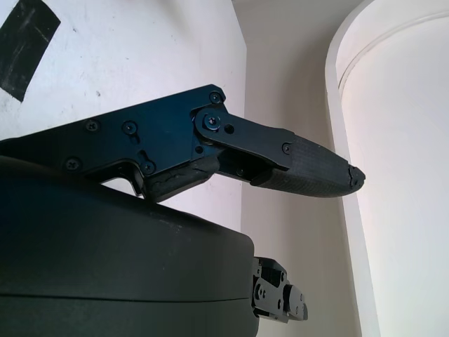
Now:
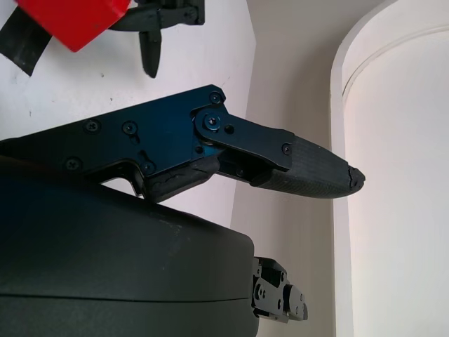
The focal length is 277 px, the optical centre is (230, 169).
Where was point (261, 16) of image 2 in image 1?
[248, 18]
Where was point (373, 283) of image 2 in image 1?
[388, 281]
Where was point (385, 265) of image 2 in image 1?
[398, 261]
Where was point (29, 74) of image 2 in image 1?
[21, 100]
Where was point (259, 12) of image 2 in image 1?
[246, 14]
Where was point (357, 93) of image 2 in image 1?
[352, 88]
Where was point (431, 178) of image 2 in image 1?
[435, 168]
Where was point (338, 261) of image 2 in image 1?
[352, 262]
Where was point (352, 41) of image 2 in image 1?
[344, 36]
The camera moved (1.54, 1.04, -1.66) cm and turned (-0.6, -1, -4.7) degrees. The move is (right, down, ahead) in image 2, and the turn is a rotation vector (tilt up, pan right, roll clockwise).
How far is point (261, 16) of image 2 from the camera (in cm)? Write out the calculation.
In image 1: (248, 18)
Lens distortion: small
Corrected for the turn = (248, 18) rotated by (0.6, 1, 4.7) degrees = (266, 16)
Shift in x = 266 - 261 = 5 px, too small to triangulate
Depth: about 101.7 cm
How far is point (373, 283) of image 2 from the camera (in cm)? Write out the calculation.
In image 1: (388, 281)
Lens distortion: small
Corrected for the turn = (388, 281) rotated by (0.6, 1, 4.7) degrees = (384, 292)
Shift in x = 384 - 373 = 11 px
Pixels from centre = 384 - 230 = 154 px
Depth = (focal length * move right - pixels from centre * move ahead) / shift = (277 * 1.54 - 154 * (-1.66)) / 11 = (426.58 - (-255.64)) / 11 = 682.22 / 11 = 62.0 cm
